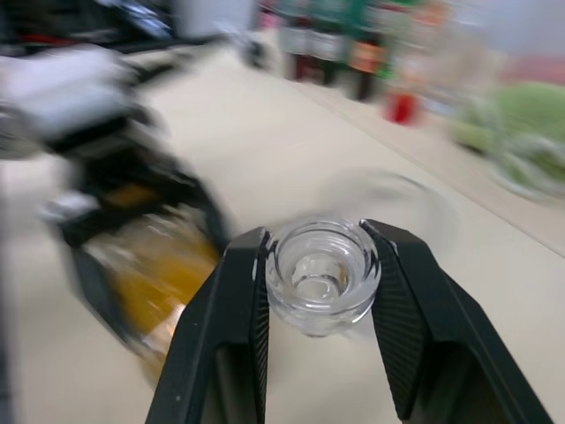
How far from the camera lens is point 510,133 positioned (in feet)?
1.15

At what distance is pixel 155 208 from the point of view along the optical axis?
0.581ft

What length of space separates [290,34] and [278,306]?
0.49 meters

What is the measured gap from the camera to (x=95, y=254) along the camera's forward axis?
0.16 m

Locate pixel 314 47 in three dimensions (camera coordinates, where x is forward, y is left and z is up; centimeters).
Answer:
(49.4, -4.7, 22.8)

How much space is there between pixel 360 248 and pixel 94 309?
12.4cm

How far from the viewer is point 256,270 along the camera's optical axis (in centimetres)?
7.1

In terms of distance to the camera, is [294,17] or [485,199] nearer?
[485,199]

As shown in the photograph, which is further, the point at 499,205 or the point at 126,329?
the point at 499,205

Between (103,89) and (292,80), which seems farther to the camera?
(292,80)

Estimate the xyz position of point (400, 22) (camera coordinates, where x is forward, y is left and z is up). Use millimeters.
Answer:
(428, -147, 229)

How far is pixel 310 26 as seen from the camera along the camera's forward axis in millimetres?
480

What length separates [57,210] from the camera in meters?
0.16

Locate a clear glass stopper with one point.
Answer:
(319, 272)

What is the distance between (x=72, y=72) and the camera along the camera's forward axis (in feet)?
0.48

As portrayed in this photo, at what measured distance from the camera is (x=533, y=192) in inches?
12.84

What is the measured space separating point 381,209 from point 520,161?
0.470ft
